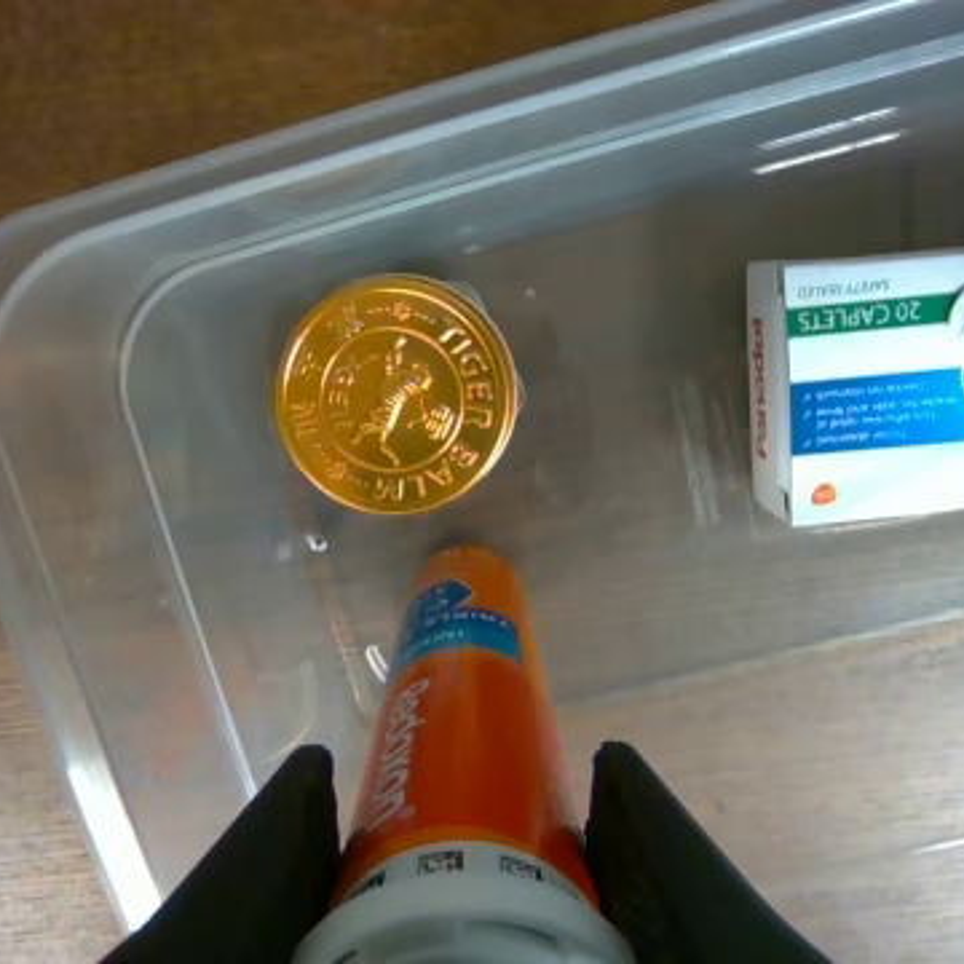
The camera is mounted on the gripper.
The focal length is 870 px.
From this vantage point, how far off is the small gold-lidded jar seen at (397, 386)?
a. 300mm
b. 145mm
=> b. 145mm
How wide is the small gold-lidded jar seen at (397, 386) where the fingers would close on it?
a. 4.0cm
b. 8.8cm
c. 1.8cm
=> a. 4.0cm
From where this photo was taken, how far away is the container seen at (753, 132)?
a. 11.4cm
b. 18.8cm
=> b. 18.8cm
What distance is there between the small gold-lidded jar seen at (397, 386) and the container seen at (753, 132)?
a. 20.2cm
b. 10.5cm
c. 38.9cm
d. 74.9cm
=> b. 10.5cm
